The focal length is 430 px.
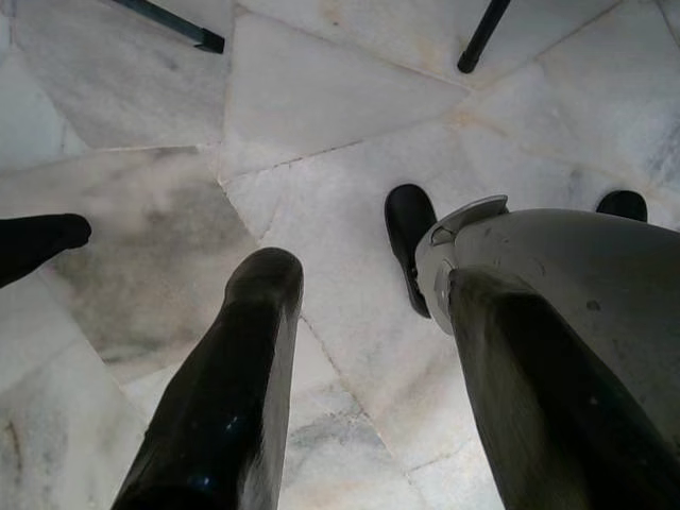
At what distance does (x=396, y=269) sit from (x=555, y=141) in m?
0.278

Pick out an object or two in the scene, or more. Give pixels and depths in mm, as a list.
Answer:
- marble floor (318,107): 595 mm

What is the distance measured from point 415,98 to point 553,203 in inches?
9.44

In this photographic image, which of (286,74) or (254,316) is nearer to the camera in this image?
(254,316)

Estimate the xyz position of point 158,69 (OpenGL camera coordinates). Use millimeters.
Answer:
(-259, 262, -597)

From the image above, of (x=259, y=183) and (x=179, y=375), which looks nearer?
(x=179, y=375)

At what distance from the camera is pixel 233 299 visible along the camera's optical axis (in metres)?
0.077

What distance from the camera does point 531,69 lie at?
57.5cm

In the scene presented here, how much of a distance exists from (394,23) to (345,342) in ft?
1.471

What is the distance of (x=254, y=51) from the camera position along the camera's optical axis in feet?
1.927

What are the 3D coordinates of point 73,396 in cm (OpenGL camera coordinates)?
(-42.3, -21.9, -66.9)

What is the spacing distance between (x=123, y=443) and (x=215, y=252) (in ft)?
1.130

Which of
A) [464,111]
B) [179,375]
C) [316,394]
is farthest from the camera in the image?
[316,394]

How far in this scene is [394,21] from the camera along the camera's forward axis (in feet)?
1.883

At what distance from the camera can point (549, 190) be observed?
596mm

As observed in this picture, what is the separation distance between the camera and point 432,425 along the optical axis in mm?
643

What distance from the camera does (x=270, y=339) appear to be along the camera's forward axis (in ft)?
0.216

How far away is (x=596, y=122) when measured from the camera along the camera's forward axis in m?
0.581
